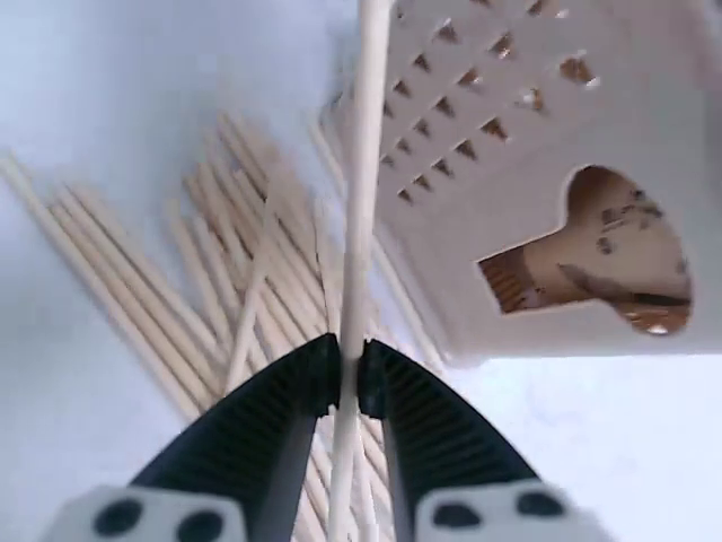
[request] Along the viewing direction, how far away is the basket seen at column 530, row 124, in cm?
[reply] 14.3 centimetres.
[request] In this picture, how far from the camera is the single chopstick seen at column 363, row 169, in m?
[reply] 0.119 metres.
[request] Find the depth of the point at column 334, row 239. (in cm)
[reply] 22.6 centimetres.
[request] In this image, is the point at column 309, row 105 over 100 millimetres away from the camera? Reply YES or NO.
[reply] YES.
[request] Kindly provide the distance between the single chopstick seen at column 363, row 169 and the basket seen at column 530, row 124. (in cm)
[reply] 5.5 centimetres.
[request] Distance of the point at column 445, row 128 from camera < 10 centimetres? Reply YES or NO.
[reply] NO.
